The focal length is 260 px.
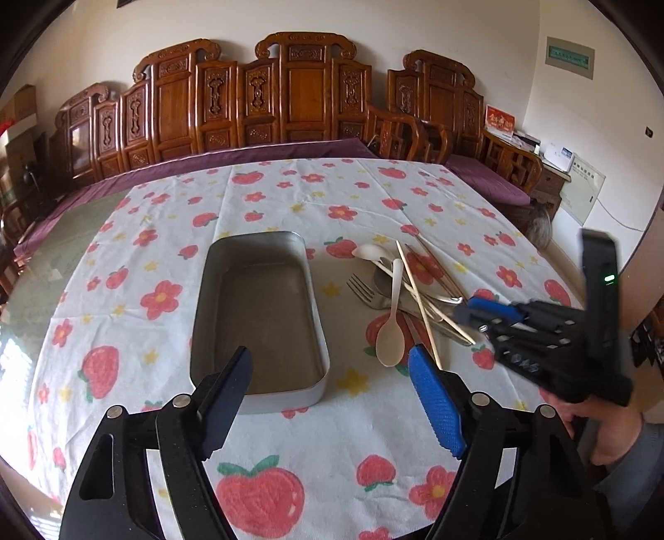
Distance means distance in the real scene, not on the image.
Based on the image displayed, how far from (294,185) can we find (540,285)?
563mm

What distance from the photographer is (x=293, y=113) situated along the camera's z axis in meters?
1.081

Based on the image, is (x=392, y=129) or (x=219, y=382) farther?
(x=392, y=129)

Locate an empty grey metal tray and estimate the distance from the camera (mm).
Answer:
[199, 316], 230 mm

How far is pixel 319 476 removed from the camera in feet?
0.579

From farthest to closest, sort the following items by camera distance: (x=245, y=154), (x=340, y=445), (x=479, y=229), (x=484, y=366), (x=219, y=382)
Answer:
(x=245, y=154) > (x=479, y=229) > (x=484, y=366) > (x=340, y=445) > (x=219, y=382)

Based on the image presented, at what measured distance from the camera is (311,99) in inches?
41.59

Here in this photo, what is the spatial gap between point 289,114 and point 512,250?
1176 mm

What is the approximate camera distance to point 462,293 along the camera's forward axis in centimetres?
33.8

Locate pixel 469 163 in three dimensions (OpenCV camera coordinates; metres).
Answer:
(0.774, -0.667, 1.170)

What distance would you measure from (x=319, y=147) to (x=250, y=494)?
1243 millimetres

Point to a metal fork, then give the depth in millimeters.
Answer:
[362,289], 335 millimeters

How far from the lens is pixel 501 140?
111.8 cm

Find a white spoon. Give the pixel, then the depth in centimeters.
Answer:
[370,251], 34.5 centimeters

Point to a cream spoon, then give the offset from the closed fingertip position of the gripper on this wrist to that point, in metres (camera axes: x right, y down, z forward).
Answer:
(391, 337), offset (0.068, 0.027, 0.150)

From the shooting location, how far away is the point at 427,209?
50.7 cm

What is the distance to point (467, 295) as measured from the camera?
1.116 ft

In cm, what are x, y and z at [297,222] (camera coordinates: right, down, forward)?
(-5.9, -10.6, 43.6)

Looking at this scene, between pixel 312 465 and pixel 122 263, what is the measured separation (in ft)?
1.420

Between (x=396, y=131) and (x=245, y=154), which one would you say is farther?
(x=245, y=154)

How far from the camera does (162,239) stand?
1.264 ft
